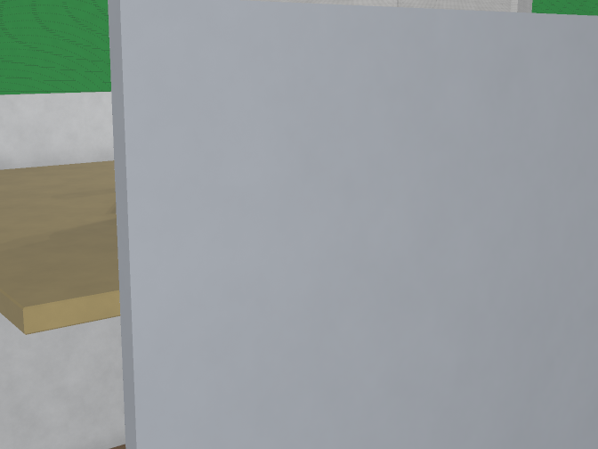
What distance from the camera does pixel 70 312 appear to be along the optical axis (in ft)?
2.866

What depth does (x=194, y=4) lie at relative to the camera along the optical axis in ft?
1.894

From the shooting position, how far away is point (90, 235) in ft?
3.796

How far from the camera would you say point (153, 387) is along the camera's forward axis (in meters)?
0.614

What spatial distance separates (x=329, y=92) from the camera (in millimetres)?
662

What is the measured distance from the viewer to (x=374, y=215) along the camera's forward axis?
716mm

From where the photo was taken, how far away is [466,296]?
809 mm

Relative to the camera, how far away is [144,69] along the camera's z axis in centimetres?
56.4

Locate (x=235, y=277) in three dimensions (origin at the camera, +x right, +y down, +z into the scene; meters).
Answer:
(-0.050, 0.041, 0.640)

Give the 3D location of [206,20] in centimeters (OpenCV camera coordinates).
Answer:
(-6.7, -14.6, 58.5)

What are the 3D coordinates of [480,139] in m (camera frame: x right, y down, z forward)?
(0.174, -0.081, 0.780)

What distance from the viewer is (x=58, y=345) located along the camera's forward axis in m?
1.889
